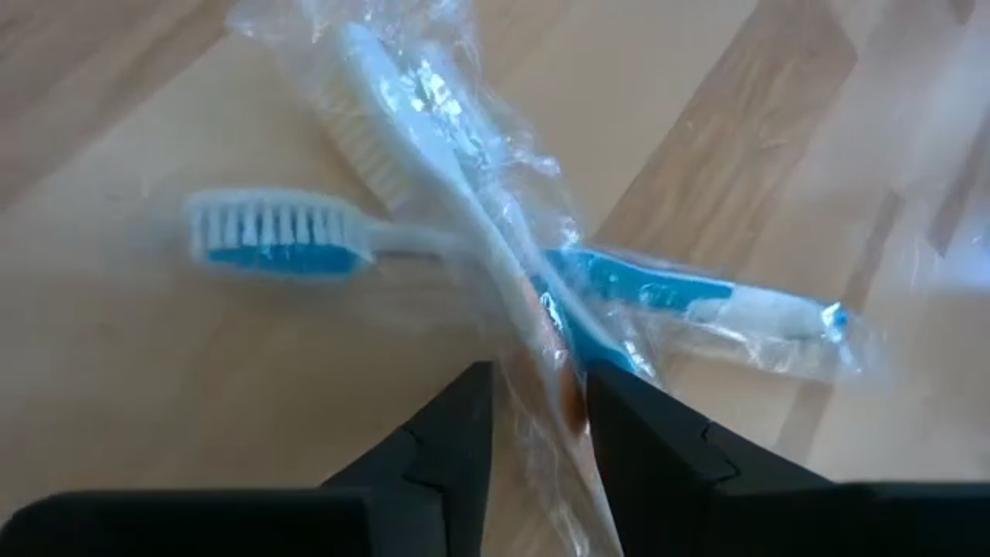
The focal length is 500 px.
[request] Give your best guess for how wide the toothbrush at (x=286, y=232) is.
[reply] 1.7 cm
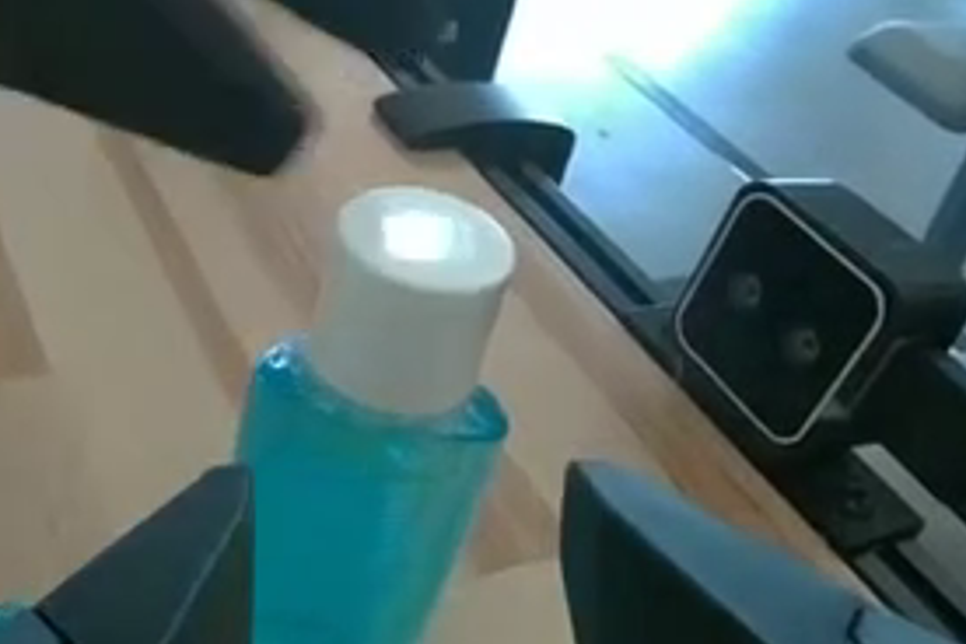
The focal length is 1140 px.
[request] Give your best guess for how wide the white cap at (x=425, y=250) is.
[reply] 2.0 cm
